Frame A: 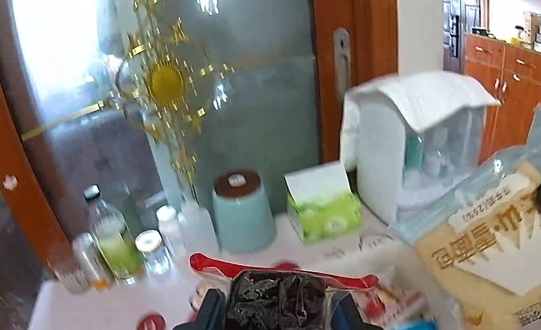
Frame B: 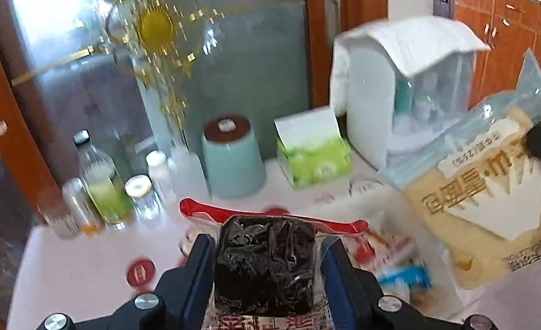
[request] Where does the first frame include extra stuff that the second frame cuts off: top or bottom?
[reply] Top
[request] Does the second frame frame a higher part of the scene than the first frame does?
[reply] No
